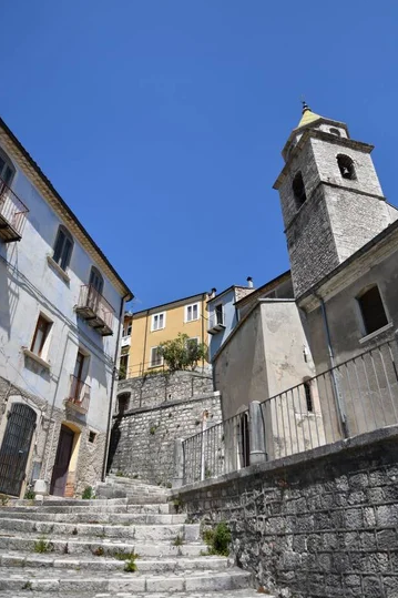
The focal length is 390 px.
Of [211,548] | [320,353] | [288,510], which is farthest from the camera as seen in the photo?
[320,353]

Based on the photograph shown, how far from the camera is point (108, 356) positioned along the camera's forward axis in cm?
1676

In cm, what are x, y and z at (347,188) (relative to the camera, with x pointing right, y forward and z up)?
(560, 1472, 418)

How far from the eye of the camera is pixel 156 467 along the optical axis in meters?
17.7

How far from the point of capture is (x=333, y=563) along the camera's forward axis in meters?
4.28

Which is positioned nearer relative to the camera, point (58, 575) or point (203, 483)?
point (58, 575)

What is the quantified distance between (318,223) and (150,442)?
1253 centimetres

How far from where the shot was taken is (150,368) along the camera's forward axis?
3145 centimetres

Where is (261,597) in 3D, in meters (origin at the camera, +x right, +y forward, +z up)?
(0.74, 4.70, -3.57)

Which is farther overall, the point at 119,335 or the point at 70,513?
the point at 119,335

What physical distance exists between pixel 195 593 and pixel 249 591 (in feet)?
2.62

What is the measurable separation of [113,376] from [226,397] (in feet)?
17.9

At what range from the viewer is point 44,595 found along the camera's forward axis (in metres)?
4.06

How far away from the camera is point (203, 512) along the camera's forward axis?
23.1ft

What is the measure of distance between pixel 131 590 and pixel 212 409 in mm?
13934

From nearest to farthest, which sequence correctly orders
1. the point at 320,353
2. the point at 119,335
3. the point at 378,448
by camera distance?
1. the point at 378,448
2. the point at 320,353
3. the point at 119,335

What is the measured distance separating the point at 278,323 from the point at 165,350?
47.4ft

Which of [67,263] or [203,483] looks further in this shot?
[67,263]

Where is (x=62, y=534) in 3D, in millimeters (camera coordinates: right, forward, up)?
(-2217, 6337, -3821)

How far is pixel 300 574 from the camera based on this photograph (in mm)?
4601

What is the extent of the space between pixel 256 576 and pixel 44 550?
2.97m

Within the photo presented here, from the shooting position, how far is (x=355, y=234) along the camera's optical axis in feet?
44.3

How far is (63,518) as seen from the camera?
7.17m
